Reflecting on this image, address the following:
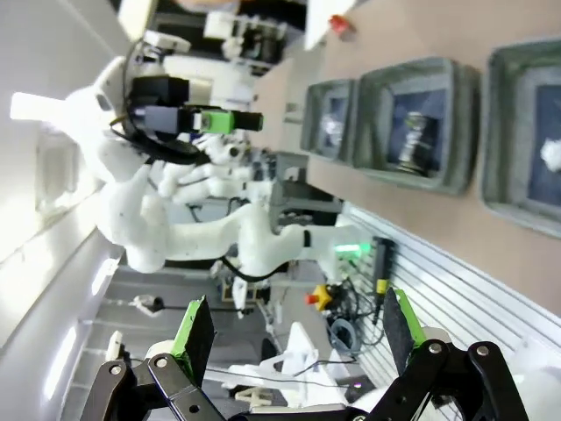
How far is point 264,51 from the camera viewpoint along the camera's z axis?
444.2 centimetres

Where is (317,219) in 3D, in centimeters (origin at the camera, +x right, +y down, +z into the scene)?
(30.4, 1.5, 254.9)

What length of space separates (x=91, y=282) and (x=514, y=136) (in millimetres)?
4370

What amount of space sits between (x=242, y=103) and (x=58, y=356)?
15.760ft

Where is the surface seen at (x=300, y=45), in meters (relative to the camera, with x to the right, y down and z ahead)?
(0.264, -2.199, 3.690)

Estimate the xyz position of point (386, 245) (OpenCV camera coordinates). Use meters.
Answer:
(0.301, 0.077, 0.874)

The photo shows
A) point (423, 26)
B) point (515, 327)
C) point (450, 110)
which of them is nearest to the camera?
point (450, 110)

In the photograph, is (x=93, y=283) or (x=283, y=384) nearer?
(x=283, y=384)

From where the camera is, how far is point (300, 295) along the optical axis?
3395 mm

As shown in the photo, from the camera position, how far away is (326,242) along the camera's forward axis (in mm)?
1006

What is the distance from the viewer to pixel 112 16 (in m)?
3.239

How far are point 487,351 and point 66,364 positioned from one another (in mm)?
3486

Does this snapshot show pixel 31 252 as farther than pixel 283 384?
Yes

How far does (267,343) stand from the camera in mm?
3284

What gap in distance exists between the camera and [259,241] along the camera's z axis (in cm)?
91.2

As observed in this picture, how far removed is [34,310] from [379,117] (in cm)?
281.5

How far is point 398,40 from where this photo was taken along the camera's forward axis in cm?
64.8

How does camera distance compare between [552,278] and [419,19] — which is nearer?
[552,278]

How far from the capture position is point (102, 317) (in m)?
3.620

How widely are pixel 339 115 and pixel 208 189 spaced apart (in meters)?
1.410

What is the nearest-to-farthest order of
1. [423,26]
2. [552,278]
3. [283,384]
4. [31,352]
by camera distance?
[552,278], [423,26], [283,384], [31,352]

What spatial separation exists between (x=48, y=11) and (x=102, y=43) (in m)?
1.592

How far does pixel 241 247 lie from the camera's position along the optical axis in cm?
93.0
